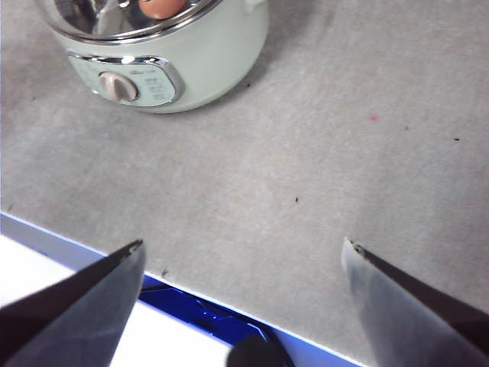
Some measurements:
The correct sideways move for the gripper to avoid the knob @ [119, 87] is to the right.
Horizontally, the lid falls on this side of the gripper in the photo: left
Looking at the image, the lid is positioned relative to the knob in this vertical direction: up.
